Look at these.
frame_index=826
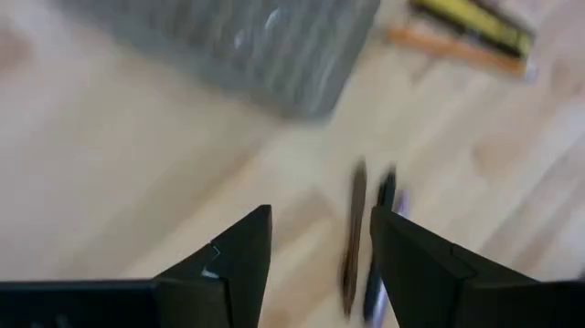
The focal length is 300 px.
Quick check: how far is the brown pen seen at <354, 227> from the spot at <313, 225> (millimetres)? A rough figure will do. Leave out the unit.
38
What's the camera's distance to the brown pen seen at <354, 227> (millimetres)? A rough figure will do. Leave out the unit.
260
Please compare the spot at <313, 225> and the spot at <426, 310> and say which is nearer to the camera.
spot at <426, 310>
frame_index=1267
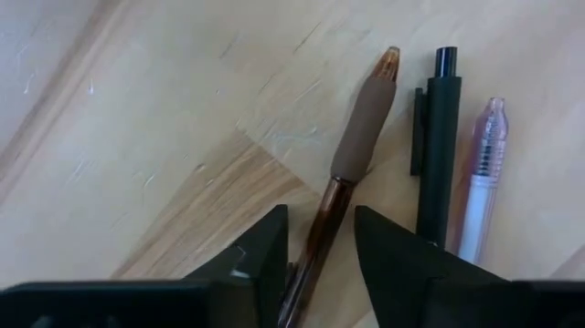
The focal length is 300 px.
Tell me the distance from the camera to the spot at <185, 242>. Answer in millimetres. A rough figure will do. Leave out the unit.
101
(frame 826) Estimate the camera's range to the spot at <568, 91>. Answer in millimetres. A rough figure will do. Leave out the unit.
319
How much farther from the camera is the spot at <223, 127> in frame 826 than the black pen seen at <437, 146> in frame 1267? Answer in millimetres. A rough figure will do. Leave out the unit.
137
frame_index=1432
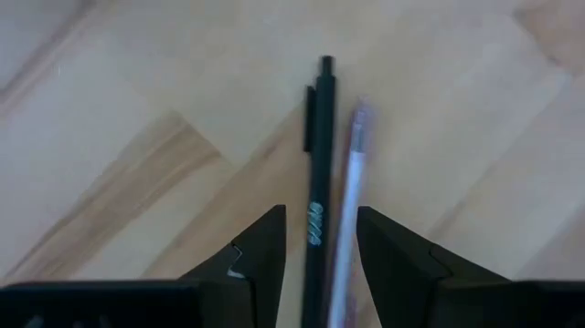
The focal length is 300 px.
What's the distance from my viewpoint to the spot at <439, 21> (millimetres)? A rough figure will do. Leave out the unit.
138
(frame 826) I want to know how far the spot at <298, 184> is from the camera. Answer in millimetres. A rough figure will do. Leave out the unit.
245
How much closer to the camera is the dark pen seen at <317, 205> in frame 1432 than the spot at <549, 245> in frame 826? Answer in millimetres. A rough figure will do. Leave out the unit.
203
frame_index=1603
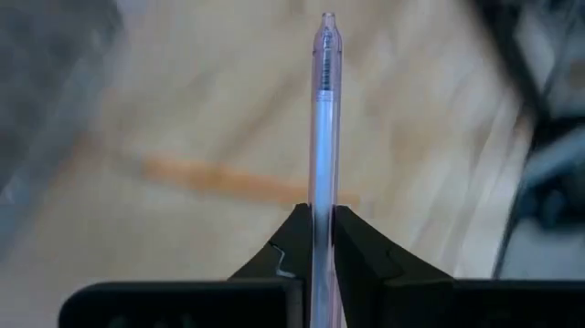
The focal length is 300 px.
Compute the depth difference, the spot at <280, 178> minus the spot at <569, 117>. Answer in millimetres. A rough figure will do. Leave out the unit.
-252
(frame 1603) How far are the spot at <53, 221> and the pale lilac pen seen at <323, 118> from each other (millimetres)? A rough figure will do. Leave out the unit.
135
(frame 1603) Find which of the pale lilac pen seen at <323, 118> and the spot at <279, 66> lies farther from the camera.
spot at <279, 66>
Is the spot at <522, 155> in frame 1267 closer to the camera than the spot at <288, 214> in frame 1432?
Yep
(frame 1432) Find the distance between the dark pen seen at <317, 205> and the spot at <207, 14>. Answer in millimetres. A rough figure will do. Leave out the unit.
98
